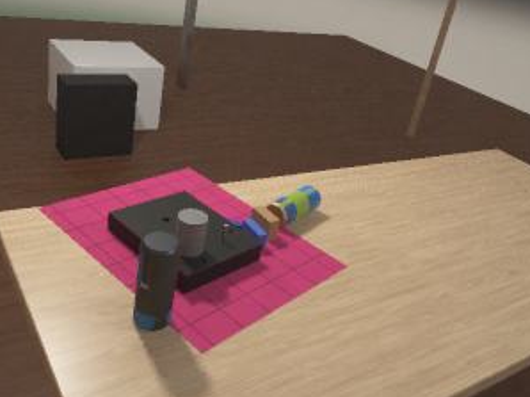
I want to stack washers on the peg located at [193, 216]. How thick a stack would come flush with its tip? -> about 6.1 cm
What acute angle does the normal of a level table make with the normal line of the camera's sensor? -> about 62°
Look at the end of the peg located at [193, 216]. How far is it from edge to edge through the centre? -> about 4.8 cm
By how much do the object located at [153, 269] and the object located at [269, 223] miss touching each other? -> about 27.5 cm
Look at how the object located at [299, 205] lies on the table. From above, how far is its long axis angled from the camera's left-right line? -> about 53°
